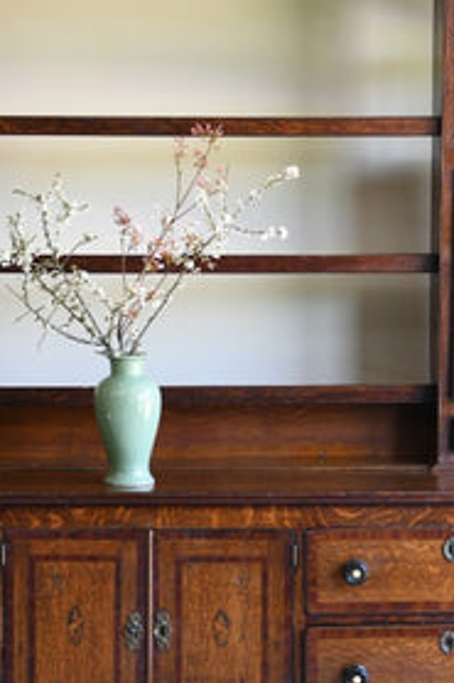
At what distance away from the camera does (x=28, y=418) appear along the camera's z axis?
436 centimetres

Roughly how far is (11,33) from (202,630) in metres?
1.57

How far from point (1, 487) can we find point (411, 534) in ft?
2.96

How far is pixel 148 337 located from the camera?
4463 millimetres

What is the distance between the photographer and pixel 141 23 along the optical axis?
4.45 m

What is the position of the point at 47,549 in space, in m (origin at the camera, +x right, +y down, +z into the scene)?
(-0.39, 0.45, 3.88)

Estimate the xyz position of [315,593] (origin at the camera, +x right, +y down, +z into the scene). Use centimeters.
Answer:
(19, 55, 392)

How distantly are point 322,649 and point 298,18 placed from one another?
1.57 metres

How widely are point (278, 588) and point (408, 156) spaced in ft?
3.97

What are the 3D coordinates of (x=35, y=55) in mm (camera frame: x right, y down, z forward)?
(-475, -709, 4442)

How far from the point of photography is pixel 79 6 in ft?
14.6

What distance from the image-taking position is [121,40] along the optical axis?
4.45 m

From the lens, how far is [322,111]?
4489 mm

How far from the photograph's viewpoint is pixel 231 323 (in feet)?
14.7

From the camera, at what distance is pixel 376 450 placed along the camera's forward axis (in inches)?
174

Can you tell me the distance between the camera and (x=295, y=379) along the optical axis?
4491 mm

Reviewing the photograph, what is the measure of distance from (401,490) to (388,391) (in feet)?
1.48

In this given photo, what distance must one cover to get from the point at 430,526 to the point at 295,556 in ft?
0.99
